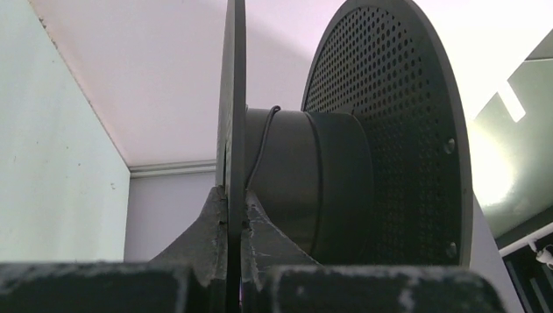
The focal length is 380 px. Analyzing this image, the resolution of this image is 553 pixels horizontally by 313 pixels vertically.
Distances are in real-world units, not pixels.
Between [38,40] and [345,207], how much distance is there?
0.593 metres

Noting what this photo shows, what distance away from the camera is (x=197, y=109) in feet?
2.783

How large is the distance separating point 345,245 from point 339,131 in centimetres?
5.1

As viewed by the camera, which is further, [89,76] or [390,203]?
[89,76]

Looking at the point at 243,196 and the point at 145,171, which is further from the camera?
the point at 145,171

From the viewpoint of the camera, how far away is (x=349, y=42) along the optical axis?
189mm

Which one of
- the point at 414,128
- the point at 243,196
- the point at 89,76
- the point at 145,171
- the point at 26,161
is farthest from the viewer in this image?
the point at 145,171

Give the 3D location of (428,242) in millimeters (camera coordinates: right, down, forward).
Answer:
(47, 27, 122)

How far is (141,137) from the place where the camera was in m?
0.912

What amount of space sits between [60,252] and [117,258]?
28.6cm

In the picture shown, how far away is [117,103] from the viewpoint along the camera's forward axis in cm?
79.2

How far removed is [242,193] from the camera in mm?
103

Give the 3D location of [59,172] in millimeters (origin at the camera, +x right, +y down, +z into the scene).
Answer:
(-357, 26, 587)

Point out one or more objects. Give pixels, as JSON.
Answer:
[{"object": "thin grey wire", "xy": [263, 139]}]

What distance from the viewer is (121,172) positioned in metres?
0.911

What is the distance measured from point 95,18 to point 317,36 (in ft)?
1.292

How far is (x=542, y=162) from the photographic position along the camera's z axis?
172.7cm

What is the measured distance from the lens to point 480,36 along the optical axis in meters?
0.771
